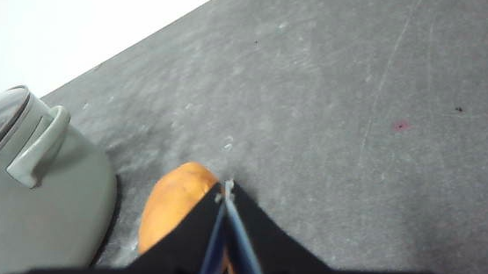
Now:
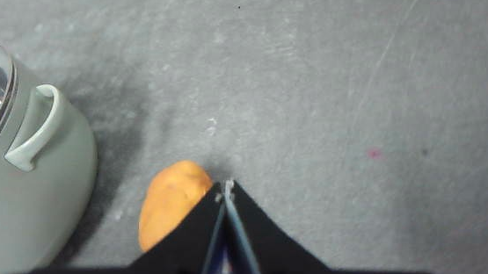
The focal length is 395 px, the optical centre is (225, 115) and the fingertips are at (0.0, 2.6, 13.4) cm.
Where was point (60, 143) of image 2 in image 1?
[70, 166]
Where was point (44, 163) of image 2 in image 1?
[51, 182]
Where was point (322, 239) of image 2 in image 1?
[349, 223]
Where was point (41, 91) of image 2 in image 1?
[50, 113]
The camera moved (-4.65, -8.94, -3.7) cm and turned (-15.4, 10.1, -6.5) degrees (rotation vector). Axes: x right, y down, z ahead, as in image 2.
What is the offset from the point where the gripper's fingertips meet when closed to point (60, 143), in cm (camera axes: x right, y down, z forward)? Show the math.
Same point in image 1: (70, 166)
Lens distortion: small
Without the rotation = (70, 166) rotated by (15.4, -10.1, 6.5) degrees = (-18, 35)
Shift in y = 35 - 143 = -108 px
Pixels from centre = 35 - 115 = -80 px
Depth = (focal length * move down - pixels from centre * move ahead) / shift = (395 * (-8.94) - (-80) * (-3.7)) / (-108) = (-3531.3 - 296) / (-108) = -3827.3 / (-108) = 35.4 cm
Right of the camera = (x - centre x) * depth / focal length = (60 - 225) * 35.4 / 395 = -14.8 cm
Down from the camera = (y - centre y) * depth / focal length = (143 - 115) * 35.4 / 395 = 2.5 cm
From the fingertips = (right, down, depth) - fingertips = (-14.8, 2.5, 35.4) - (0.0, 2.6, 13.4) = (-14.8, -0.1, 22.0) cm
Would closing now pinch that exact spot? no
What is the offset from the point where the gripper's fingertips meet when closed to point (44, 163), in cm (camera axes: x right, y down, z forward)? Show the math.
Same point in image 1: (51, 182)
Lens distortion: small
Without the rotation = (51, 182) rotated by (15.4, -10.1, 6.5) degrees = (-41, 50)
Shift in y = 50 - 163 = -113 px
Pixels from centre = 50 - 115 = -65 px
Depth = (focal length * move down - pixels from centre * move ahead) / shift = (395 * (-8.94) - (-65) * (-3.7)) / (-113) = (-3531.3 - 240.5) / (-113) = -3771.8 / (-113) = 33.4 cm
Right of the camera = (x - centre x) * depth / focal length = (44 - 225) * 33.4 / 395 = -15.3 cm
Down from the camera = (y - centre y) * depth / focal length = (163 - 115) * 33.4 / 395 = 4.1 cm
From the fingertips = (right, down, depth) - fingertips = (-15.3, 4.1, 33.4) - (0.0, 2.6, 13.4) = (-15.3, 1.5, 20.0) cm
Would closing now pinch that exact spot? no
